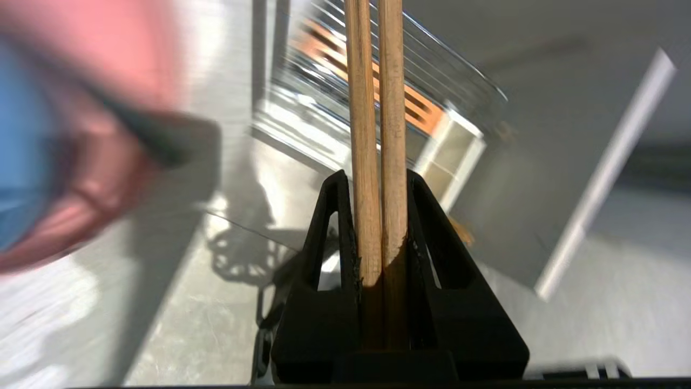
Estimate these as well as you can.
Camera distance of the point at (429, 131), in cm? Roughly 54.9 cm from the viewpoint.
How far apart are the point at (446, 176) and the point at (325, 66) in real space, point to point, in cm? It comes to 25.5 cm.
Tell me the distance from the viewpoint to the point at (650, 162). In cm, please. It's roughly 72.6 cm from the lens.
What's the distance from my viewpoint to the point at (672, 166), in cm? Somewhere near 68.4 cm.
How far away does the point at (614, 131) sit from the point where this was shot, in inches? Approximately 15.3 in.
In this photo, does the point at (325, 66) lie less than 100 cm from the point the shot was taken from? yep
